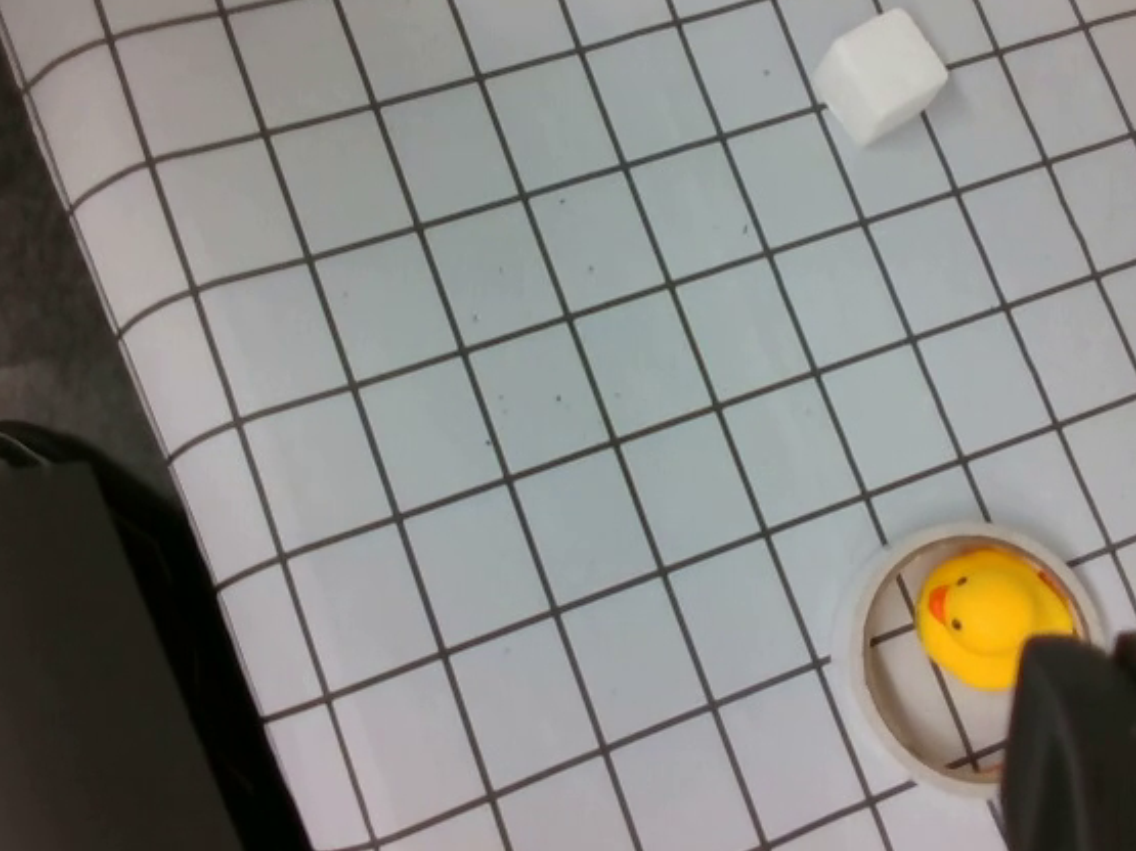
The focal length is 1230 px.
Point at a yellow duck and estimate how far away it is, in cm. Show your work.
Position in the image: (985, 602)
Endpoints: (932, 660), (1039, 571)
Size in the image = sqrt((1039 - 932)^2 + (660 - 571)^2) = 139 px
Physical size: about 4.8 cm
Depth = focal length * physical size / size in the image = 1230 * 4.8 / 139 = 42.5 cm
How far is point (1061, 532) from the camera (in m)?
0.46
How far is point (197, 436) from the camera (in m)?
0.42
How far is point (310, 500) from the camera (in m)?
0.42
